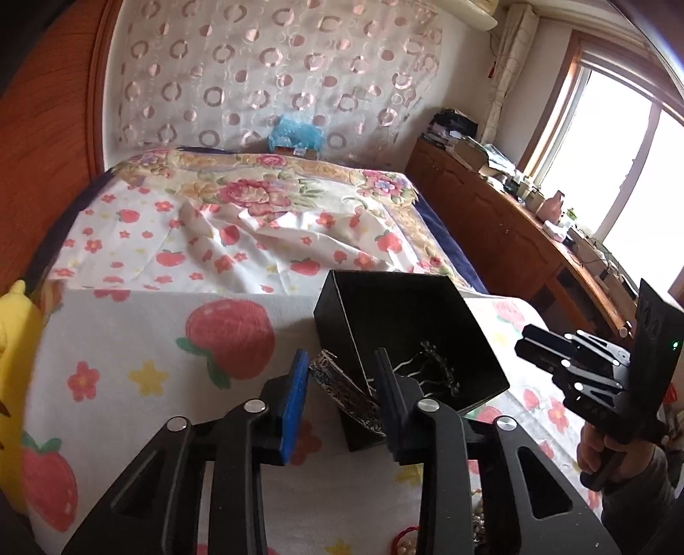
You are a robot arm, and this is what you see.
Looking through the camera, the surface at <541, 281> is about 105 centimeters away.
The actual distance between the surface at <164, 135> and the surface at <489, 155> is close to 217 centimeters.
Of the surface at <529, 177> and the surface at <136, 226>, the one sitting further away is the surface at <529, 177>.
In terms of distance to the camera, between the surface at <489, 155> and the surface at <132, 267> the larger belongs to the surface at <489, 155>.
In this image, the depth of the surface at <164, 135> is roughly 129 centimeters.
The surface at <287, 315> sits 23 centimeters from the camera.
The straight-line distance between the surface at <287, 315> and the surface at <132, 267> is 48 centimeters.
